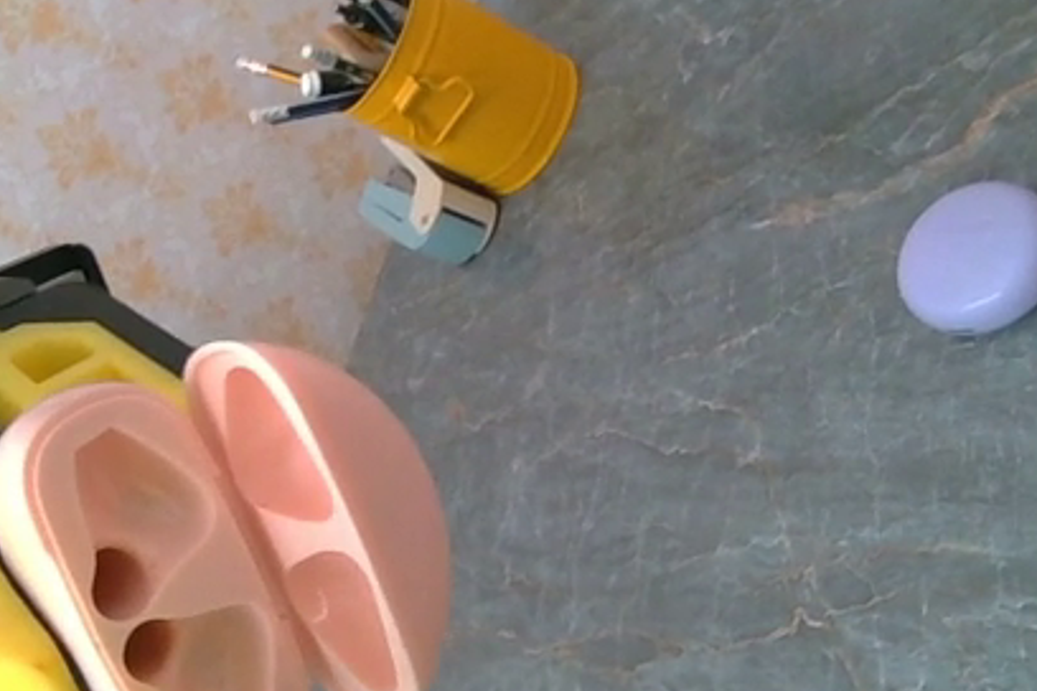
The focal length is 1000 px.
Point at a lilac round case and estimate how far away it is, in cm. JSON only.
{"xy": [982, 257], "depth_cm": 30.3}
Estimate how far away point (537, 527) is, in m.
0.481
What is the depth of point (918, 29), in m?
0.377
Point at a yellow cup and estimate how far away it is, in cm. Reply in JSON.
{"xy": [466, 92], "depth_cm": 54.0}
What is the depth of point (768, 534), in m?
0.364
